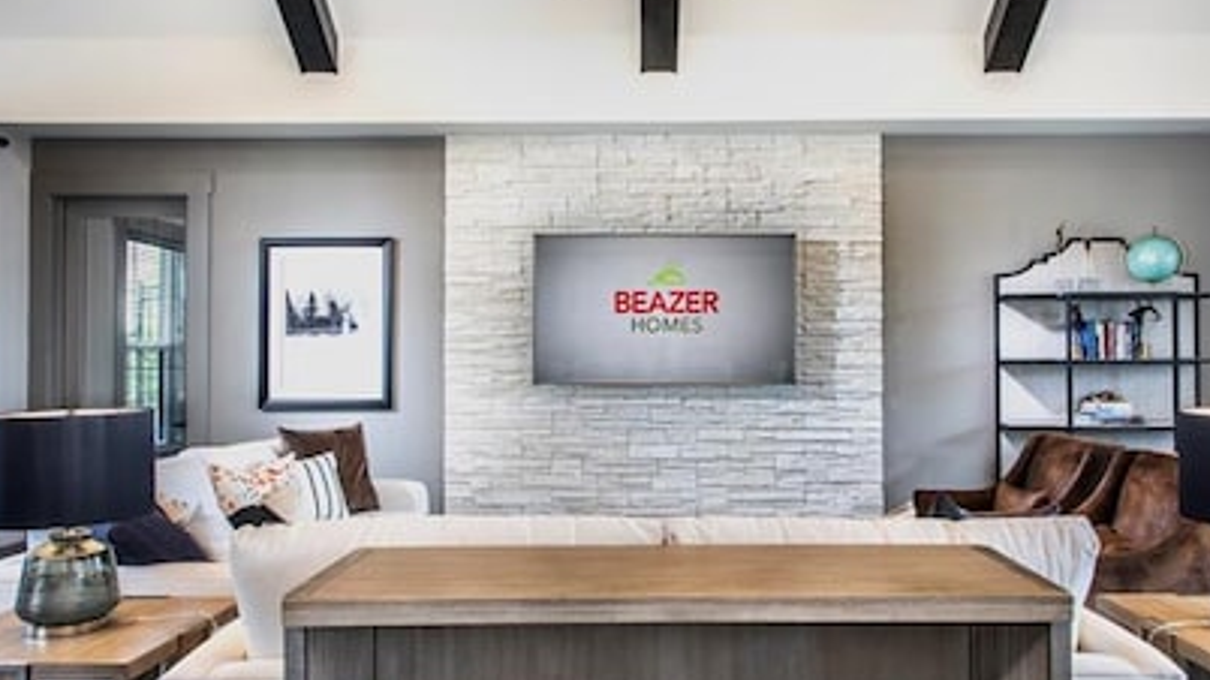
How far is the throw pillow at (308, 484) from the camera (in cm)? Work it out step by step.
Edge pixels: (265, 504), (347, 504)
Real size ≈ 35.0 cm
Apparent size = 347 - 265 = 82 px
Focal length ≈ 980 px
Depth = focal length × real size / apparent size = 980 × 35.0 / 82 = 418.3 cm
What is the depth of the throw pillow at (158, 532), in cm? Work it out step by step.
Edge pixels: (106, 533), (209, 559)
Real size ≈ 36.8 cm
Apparent size = √((209 - 106)² + (559 - 533)²) = 106 px
Depth = focal length × real size / apparent size = 980 × 36.8 / 106 = 340.2 cm
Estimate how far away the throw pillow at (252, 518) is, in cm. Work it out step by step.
Edge pixels: (229, 523), (283, 516)
Real size ≈ 19.1 cm
Apparent size = √((283 - 229)² + (523 - 516)²) = 54 px
Depth = focal length × real size / apparent size = 980 × 19.1 / 54 = 346.6 cm
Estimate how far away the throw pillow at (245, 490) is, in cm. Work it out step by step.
Edge pixels: (207, 468), (290, 468)
Real size ≈ 33.4 cm
Apparent size = 290 - 207 = 83 px
Depth = focal length × real size / apparent size = 980 × 33.4 / 83 = 394.4 cm
